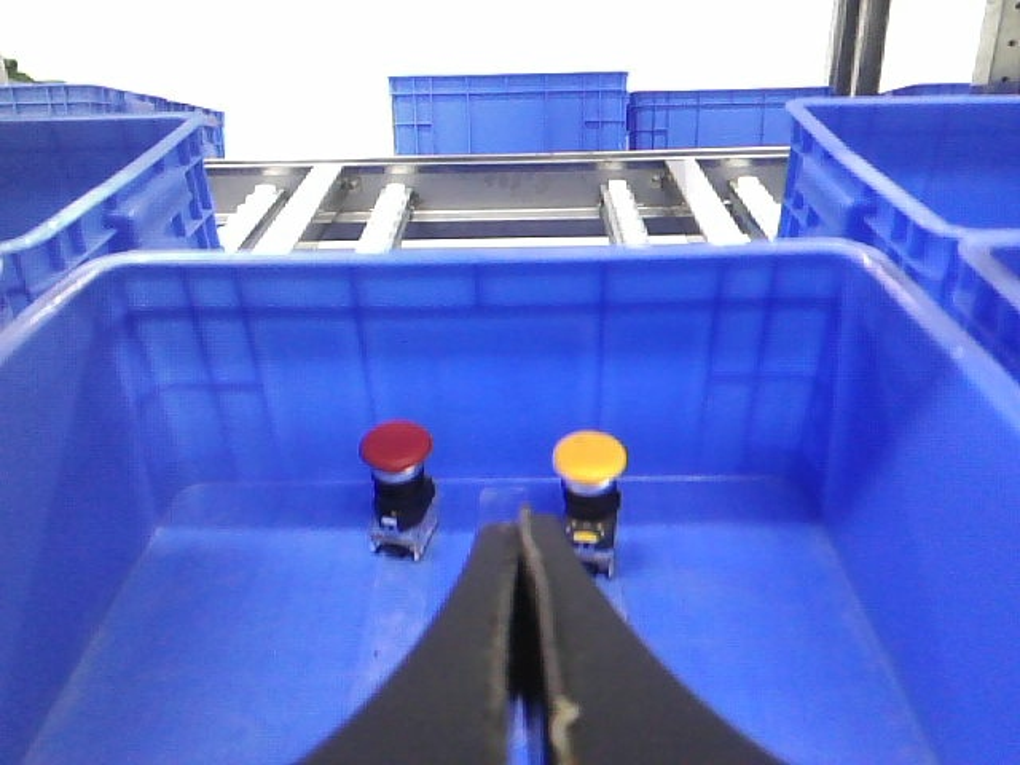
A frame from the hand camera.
**narrower than 2 cm, the dark red button @ (394,445)?
(A) Yes
(B) No**
(B)

**Does a 2 cm opening suffice to grasp the yellow button @ (590,458) across its width?
(A) No
(B) Yes**
(A)

**Which of the blue crate @ (486,112) and the dark red button @ (394,445) is at the greater distance from the camera?
(A) the dark red button
(B) the blue crate**
(B)

**Looking at this photo, what's the depth of the yellow button @ (590,458)?
(A) 19 cm
(B) 86 cm
(C) 41 cm
(D) 180 cm**
(C)

